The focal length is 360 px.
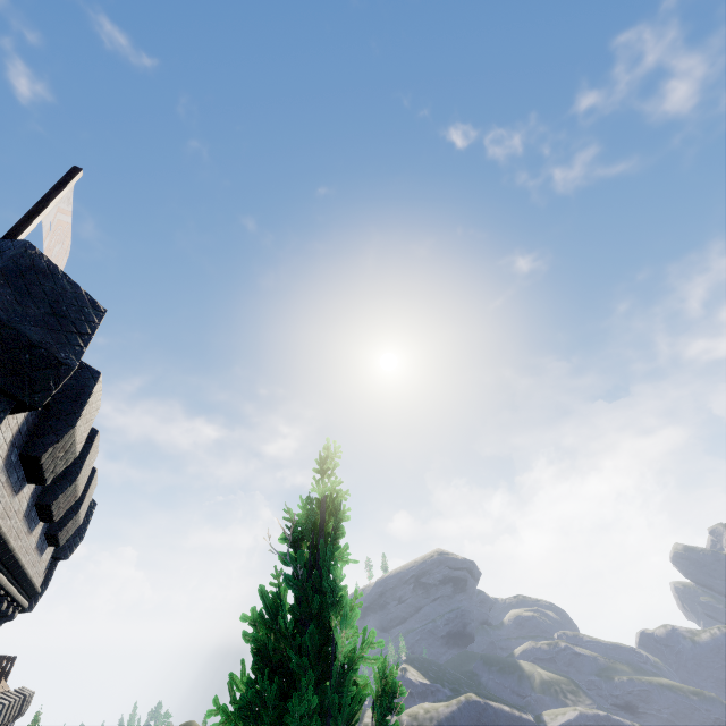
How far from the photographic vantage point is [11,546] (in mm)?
6574

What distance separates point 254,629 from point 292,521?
85 cm

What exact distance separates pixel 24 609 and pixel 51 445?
809 centimetres

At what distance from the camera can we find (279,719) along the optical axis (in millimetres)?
2496

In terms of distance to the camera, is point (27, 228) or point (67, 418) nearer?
point (67, 418)

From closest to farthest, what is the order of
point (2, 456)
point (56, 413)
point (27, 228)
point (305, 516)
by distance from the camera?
1. point (305, 516)
2. point (2, 456)
3. point (56, 413)
4. point (27, 228)

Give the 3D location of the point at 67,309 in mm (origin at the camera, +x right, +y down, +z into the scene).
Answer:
(-4159, -758, 5109)

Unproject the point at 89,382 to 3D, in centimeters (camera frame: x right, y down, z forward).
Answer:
(-510, 37, 676)

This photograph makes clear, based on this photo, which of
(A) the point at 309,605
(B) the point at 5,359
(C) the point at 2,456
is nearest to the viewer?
(A) the point at 309,605

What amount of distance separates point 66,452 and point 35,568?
5478 mm

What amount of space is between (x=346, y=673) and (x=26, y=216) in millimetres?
8958

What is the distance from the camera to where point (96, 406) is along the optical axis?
7.46 meters

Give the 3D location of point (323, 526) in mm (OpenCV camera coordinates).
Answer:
(-371, 1553, 3439)

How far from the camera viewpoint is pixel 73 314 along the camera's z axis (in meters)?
5.18

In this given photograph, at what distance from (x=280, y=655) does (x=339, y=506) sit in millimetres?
1247

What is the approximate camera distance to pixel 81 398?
6.54 meters

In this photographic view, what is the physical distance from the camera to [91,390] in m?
6.71

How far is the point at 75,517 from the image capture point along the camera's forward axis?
962 centimetres

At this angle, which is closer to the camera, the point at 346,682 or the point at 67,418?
the point at 346,682

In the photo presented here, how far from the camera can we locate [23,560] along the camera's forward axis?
765 centimetres

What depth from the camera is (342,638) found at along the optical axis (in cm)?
264

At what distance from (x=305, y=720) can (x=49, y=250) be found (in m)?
10.2

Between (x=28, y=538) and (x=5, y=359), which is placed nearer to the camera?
(x=5, y=359)
